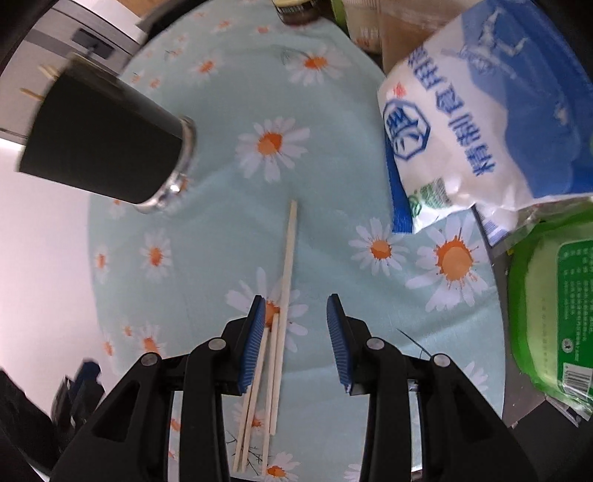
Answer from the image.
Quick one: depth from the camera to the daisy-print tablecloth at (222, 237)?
17.6 cm
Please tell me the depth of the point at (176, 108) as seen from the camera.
22.0 cm
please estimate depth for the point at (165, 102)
23.2 cm
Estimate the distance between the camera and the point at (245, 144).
17.8 cm
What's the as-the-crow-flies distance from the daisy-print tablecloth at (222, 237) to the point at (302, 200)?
7.0 cm
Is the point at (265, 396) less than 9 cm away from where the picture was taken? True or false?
False
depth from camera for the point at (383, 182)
14.1 cm
